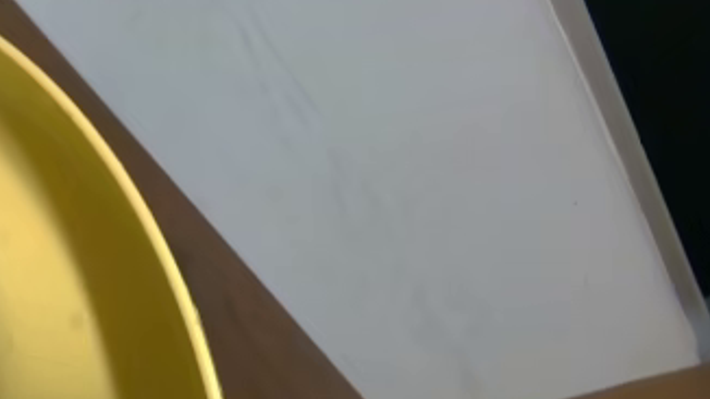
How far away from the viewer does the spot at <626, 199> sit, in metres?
0.729 m
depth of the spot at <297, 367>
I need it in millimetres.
763 mm
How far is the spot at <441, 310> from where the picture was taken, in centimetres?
80.4 cm
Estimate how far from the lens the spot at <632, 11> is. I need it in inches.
25.4 in
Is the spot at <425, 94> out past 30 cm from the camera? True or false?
true
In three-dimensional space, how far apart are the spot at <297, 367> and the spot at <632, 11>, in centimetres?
45.5 cm
